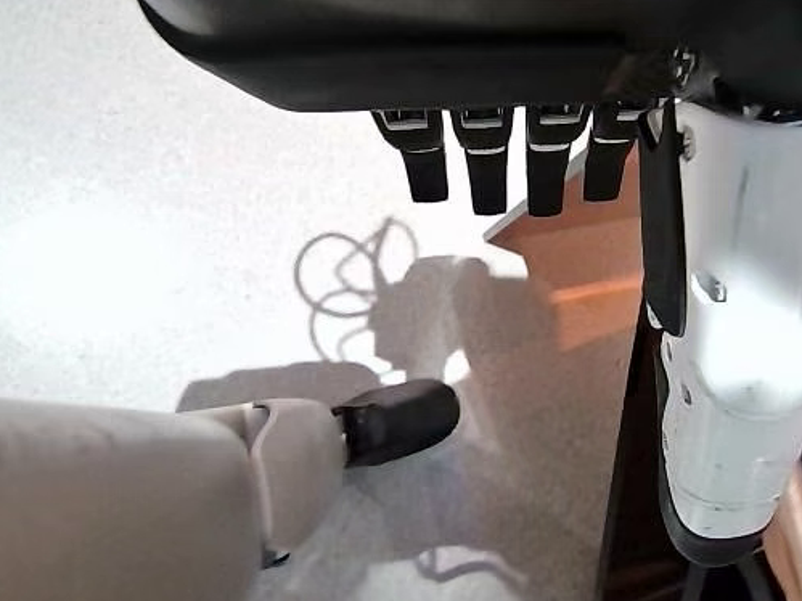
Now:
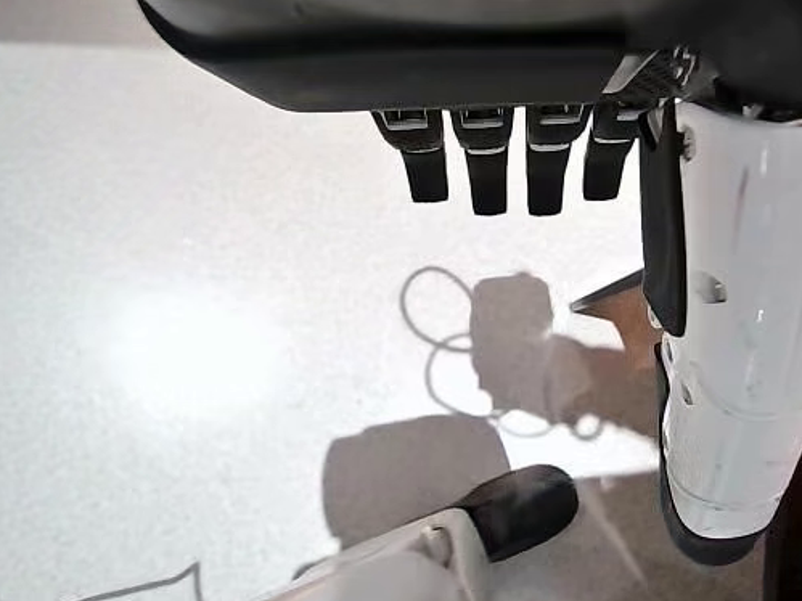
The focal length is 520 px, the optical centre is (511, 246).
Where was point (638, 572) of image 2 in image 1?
[505, 489]
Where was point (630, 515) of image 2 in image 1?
[508, 437]
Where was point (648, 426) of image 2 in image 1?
[539, 358]
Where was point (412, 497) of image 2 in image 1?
[292, 395]
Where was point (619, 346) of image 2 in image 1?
[524, 277]
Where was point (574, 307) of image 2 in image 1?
[486, 237]
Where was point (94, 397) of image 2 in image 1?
out of view
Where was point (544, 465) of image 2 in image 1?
[432, 379]
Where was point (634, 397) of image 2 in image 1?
[531, 331]
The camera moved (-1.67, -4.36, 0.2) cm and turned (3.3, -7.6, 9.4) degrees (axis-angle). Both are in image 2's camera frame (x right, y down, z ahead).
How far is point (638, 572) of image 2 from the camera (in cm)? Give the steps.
Same point in image 1: (505, 489)
Lens distortion: small
Without the rotation = (505, 489) rotated by (-3.3, 7.6, -9.4) degrees = (619, 522)
Shift in y = 522 - 572 = -50 px
Pixels from centre = 522 - 246 = 276 px
Depth = (focal length × move down - pixels from centre × move ahead) / shift = (520 × (-4.36) - 276 × 0.2) / (-50) = (-2267.2 - 55.2) / (-50) = -2322.4 / (-50) = 46.4 cm
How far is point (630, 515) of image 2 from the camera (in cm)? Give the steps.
Same point in image 1: (508, 437)
Lens distortion: small
Without the rotation = (508, 437) rotated by (-3.3, 7.6, -9.4) degrees = (613, 466)
Shift in y = 466 - 515 = -49 px
Pixels from centre = 466 - 246 = 220 px
Depth = (focal length × move down - pixels from centre × move ahead) / shift = (520 × (-4.36) - 220 × 0.2) / (-49) = (-2267.2 - 44) / (-49) = -2311.2 / (-49) = 47.2 cm
